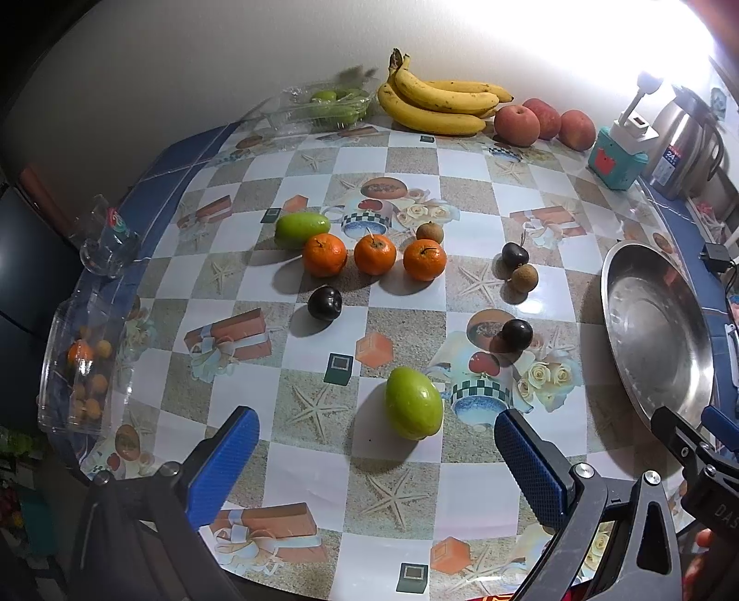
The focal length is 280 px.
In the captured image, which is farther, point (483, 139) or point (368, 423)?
point (483, 139)

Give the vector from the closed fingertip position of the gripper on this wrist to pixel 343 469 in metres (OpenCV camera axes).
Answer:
(-0.023, 0.073, 0.061)

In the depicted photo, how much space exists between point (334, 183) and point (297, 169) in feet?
0.23

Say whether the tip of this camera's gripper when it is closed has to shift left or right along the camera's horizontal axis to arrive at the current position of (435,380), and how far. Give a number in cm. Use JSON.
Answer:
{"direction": "right", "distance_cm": 4.8}

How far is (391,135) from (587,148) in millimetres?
364

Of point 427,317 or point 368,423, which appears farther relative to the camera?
point 427,317

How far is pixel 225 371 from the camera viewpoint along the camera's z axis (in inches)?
9.02

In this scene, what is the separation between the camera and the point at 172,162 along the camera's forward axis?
42.2 centimetres

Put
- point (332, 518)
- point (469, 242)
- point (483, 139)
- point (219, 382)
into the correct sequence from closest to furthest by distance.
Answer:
point (332, 518), point (219, 382), point (469, 242), point (483, 139)

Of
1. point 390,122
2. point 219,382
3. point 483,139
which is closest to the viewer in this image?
point 219,382

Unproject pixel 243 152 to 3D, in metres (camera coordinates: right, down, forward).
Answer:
(-0.219, -0.290, 0.374)

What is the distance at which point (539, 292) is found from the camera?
9.38 inches

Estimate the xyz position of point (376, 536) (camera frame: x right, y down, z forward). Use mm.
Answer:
(1, 156, 168)

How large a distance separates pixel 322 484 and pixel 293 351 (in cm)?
11.1

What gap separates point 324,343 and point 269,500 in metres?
0.14

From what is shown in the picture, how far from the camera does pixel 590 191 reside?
0.29 meters

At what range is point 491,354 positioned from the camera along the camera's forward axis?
21.9cm

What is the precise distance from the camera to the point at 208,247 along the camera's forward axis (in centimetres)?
29.3

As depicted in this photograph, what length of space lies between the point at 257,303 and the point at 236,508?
18.8cm

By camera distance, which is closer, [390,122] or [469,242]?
[469,242]

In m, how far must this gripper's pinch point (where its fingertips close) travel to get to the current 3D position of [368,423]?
0.08

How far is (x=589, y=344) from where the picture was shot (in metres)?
0.21

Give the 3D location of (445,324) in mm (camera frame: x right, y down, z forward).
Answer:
(59, -1, 233)

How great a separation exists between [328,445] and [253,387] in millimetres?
81

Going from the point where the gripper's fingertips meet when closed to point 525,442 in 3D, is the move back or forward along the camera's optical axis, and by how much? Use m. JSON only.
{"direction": "back", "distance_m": 0.049}

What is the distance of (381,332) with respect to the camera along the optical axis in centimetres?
23.4

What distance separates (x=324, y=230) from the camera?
10.19 inches
